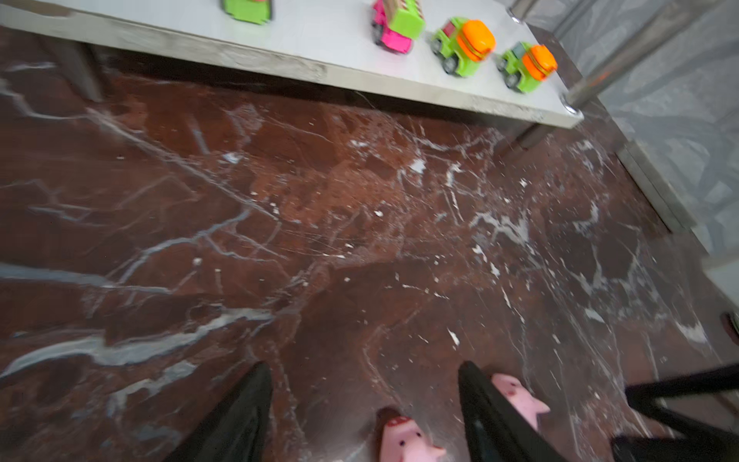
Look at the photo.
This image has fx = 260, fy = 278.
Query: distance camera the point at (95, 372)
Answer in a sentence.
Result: I'd estimate 128 millimeters.
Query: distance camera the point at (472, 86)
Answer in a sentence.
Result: I'd estimate 246 millimeters.
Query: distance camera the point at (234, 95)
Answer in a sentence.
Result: I'd estimate 223 millimeters.
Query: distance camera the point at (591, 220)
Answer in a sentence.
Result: I'd estimate 356 millimeters.
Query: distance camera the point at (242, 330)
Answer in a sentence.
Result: I'd estimate 158 millimeters.
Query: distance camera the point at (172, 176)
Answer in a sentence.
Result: I'd estimate 178 millimeters.
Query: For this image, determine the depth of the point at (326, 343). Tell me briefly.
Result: About 172 millimeters.
